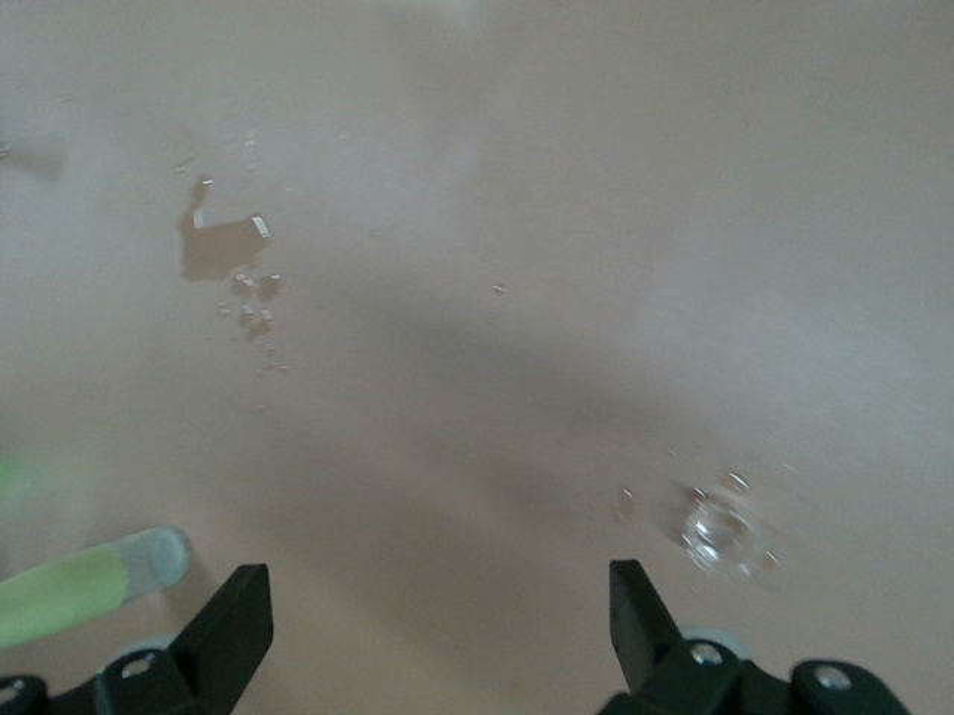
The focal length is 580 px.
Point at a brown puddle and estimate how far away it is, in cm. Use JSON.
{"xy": [224, 246], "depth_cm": 67.5}
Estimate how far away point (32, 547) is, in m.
0.800
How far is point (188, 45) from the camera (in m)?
0.697
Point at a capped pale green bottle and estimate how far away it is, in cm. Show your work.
Location: (90, 584)
Endpoints: (79, 553), (101, 616)
Apparent size = sqrt((101 - 79)^2 + (616 - 553)^2) = 67 px
True size: about 6.9 cm
Distance from the camera = focal length * true size / apparent size = 580 * 6.9 / 67 = 59.7 cm
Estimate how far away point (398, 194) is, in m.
0.591
